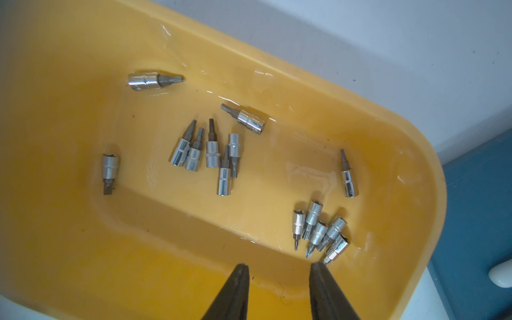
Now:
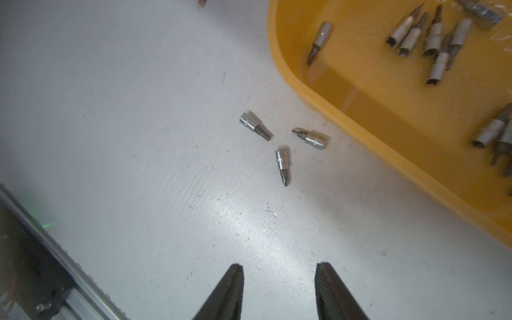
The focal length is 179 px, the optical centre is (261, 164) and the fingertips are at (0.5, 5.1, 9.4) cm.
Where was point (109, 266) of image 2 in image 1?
out of view
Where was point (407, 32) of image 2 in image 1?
[187, 153]
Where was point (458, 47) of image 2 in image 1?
[235, 160]
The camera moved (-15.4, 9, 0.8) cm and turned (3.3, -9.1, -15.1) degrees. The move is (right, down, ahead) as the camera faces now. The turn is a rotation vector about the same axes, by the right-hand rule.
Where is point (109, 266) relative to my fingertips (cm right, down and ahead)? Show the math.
In image 1: out of view, so can't triangulate
Estimated depth: about 21.1 cm
Right of the camera: about -18.0 cm
Down from the camera: about 11.2 cm
Offset = (right, down, depth) - fingertips = (-18.0, 11.2, 21.1) - (0.5, 5.1, 9.4) = (-18.5, 6.1, 11.7) cm
Between the fingers? no
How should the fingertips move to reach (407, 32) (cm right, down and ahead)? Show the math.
In image 1: (187, 153)
Lens distortion: small
Without the rotation = (187, 153) rotated by (-3.3, 9.1, 15.1) degrees = (222, 149)
Disparity in x = 222 - 407 = -185 px
Pixels from centre = 222 - 261 = -39 px
Depth = (focal length * move right - pixels from centre * move ahead) / disparity = (179 * (-15.4) - (-39) * 0.8) / (-185) = (-2756.6 - (-31.2)) / (-185) = -2725.4 / (-185) = 14.7 cm
Right of the camera: about 12.0 cm
Down from the camera: about -10.1 cm
Offset = (right, down, depth) - fingertips = (12.0, -10.1, 14.7) - (0.5, 5.1, 9.4) = (11.5, -15.2, 5.3) cm
Between the fingers? no
